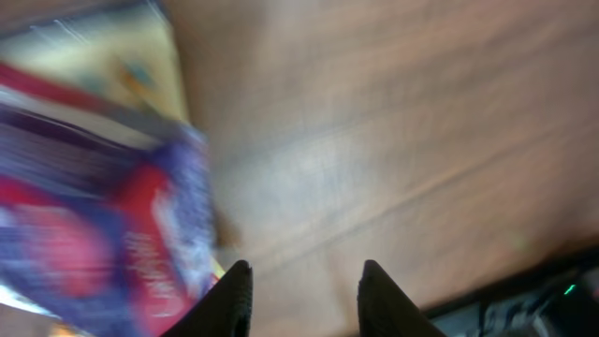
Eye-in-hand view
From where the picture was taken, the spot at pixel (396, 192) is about 29 centimetres away.
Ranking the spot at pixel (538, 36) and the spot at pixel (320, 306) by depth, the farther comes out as the spot at pixel (320, 306).
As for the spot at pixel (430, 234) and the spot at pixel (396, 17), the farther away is the spot at pixel (430, 234).
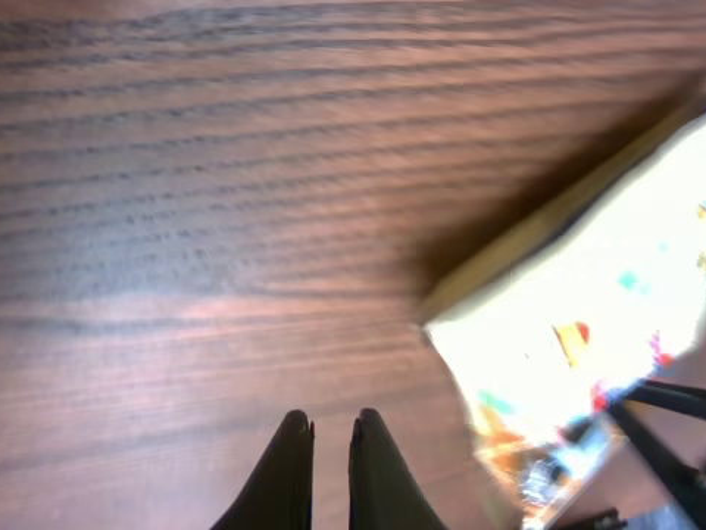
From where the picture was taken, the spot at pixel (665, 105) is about 18 centimetres away.
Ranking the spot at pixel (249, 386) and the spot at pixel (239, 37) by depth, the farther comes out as the spot at pixel (249, 386).
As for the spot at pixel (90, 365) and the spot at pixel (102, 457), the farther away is the spot at pixel (102, 457).
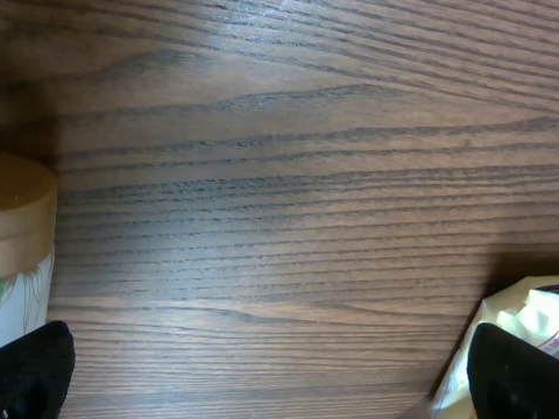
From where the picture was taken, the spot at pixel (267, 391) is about 24 centimetres away.
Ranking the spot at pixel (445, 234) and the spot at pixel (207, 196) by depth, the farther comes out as the spot at pixel (445, 234).
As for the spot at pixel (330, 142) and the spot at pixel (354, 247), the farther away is the spot at pixel (354, 247).
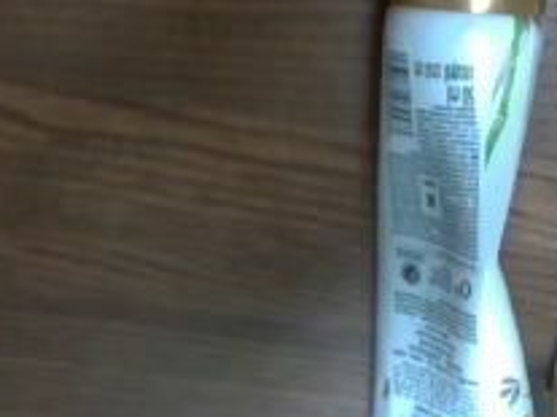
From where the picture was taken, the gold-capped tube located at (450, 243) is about 26 centimetres away.
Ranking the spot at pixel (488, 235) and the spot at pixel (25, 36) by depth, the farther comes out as the spot at pixel (25, 36).
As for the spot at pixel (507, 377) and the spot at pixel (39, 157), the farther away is the spot at pixel (39, 157).
